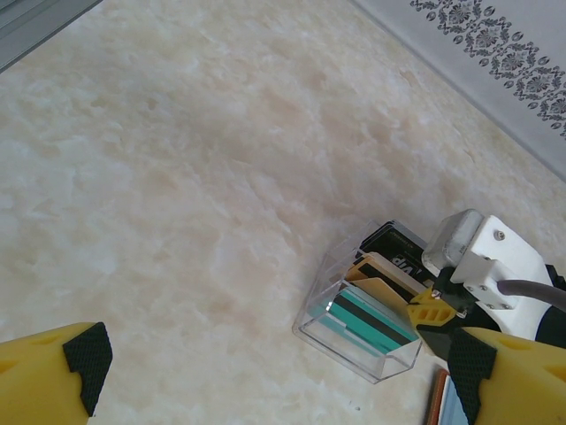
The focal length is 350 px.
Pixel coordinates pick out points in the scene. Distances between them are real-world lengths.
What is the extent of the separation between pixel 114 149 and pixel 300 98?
0.754 feet

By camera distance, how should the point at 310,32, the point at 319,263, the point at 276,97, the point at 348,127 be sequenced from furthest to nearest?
the point at 310,32 → the point at 348,127 → the point at 276,97 → the point at 319,263

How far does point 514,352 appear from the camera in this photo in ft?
0.240

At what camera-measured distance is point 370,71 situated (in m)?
0.511

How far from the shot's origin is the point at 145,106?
0.345 m

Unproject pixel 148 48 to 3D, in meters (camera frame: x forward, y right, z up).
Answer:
(0.369, -0.138, 0.179)

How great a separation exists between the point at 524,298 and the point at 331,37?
433 millimetres

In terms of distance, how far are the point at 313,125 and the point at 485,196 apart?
0.301 metres

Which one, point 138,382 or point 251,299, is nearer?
point 138,382

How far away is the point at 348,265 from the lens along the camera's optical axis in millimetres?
324

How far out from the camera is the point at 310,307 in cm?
33.9

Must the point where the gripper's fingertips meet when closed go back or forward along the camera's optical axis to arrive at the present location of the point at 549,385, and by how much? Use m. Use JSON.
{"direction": "back", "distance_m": 0.032}

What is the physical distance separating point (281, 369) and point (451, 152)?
41.0 centimetres

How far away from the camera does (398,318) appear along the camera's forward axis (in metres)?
0.317

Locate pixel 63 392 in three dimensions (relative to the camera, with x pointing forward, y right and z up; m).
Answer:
(0.075, -0.047, -0.039)

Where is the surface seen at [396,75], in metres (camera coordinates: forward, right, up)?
(0.534, 0.185, 0.216)

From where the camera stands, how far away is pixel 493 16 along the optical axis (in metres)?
0.522

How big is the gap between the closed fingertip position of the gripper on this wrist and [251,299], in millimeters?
236

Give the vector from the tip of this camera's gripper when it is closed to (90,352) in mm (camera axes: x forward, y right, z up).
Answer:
(-9, -47, 0)

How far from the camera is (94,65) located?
1.108 ft

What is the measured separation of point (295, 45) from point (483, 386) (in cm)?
47.0

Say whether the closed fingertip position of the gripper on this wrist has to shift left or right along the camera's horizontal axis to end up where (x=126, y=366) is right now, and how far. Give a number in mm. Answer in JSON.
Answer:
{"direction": "left", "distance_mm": 117}

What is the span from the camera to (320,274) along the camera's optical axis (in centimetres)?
36.2

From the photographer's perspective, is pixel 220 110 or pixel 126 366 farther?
pixel 220 110

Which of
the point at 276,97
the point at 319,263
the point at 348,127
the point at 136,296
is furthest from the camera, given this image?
the point at 348,127

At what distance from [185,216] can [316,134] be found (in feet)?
0.640

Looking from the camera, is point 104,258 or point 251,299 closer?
point 104,258
